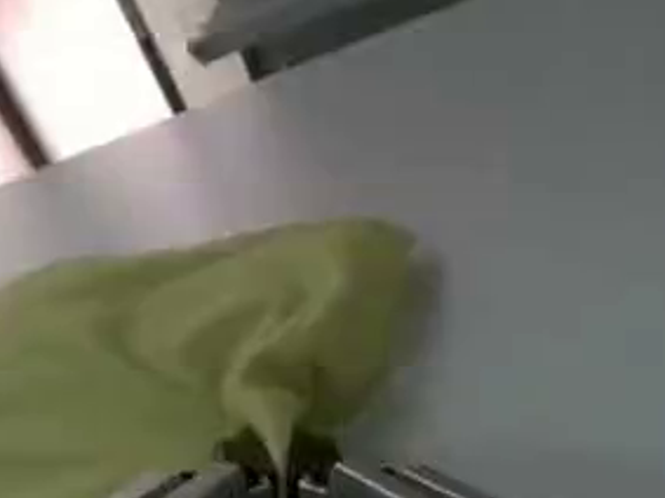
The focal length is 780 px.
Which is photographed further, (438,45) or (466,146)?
(438,45)

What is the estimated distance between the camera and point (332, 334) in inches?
9.98

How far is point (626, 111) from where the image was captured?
335 millimetres

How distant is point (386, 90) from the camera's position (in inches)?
18.41

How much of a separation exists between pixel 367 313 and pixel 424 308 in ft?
0.069

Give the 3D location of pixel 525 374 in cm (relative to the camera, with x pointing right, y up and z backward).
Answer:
(5.4, -3.6, -22.7)

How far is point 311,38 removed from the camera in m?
1.453

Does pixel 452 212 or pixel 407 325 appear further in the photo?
pixel 452 212

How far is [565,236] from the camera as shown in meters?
0.276

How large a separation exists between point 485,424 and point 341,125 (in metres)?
0.262

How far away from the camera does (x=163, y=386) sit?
27.3 centimetres

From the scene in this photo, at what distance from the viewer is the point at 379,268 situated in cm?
28.0

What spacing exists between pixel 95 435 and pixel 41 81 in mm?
1756

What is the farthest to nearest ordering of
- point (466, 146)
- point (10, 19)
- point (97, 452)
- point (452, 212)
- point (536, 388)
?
point (10, 19), point (466, 146), point (452, 212), point (97, 452), point (536, 388)

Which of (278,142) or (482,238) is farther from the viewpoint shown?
(278,142)

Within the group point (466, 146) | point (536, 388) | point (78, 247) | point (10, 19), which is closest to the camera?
point (536, 388)

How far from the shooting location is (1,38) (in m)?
1.791

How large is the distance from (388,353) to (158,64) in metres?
0.876

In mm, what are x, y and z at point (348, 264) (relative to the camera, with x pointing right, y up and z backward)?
(5, -6, -277)

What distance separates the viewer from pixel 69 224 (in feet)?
1.617

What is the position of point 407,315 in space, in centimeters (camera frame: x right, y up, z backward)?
(2.5, -2.3, -27.2)

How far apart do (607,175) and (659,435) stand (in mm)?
131

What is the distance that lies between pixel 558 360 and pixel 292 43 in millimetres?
1307
